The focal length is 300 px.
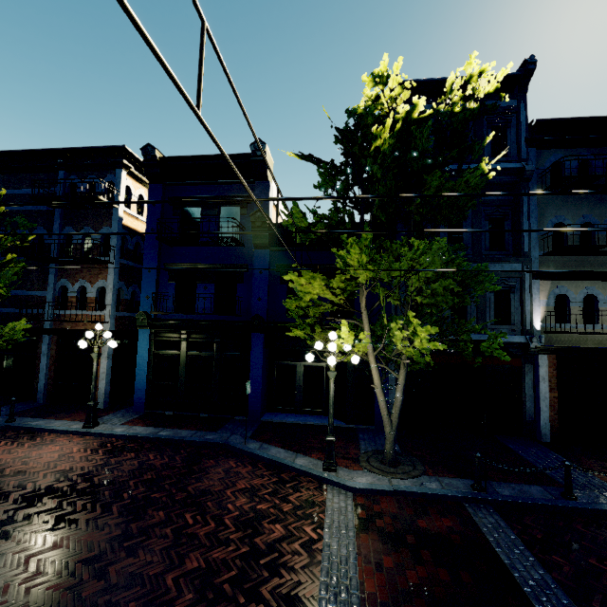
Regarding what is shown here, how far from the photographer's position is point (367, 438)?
34.7ft

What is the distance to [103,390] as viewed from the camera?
13383 mm

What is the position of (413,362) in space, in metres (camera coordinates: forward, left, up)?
(9.09, -3.31, -1.78)

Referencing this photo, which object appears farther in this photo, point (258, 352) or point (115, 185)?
point (115, 185)

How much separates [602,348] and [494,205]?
6503 mm

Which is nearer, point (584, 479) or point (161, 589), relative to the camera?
point (161, 589)

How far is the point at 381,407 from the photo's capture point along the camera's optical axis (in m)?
8.73

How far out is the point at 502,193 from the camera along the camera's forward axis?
97.5 inches

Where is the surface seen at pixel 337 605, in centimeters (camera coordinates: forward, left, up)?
(433, -48, -431)

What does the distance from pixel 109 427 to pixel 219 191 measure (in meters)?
10.3

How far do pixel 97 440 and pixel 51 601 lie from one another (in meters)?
6.65

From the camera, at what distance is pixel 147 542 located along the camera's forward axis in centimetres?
546

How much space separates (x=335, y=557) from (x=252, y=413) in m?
7.42

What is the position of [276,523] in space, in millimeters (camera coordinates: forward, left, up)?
(6125, 546, -4431)

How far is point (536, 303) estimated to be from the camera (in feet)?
38.1

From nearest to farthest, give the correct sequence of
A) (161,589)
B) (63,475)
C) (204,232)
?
(204,232)
(161,589)
(63,475)

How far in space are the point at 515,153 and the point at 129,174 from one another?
56.5ft

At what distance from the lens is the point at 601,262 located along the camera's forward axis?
11.6 meters

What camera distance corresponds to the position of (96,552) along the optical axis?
205 inches

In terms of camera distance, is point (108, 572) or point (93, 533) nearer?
point (108, 572)

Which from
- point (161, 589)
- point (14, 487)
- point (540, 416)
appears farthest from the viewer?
point (540, 416)

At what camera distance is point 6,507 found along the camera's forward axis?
249 inches

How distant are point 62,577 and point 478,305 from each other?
13.4m
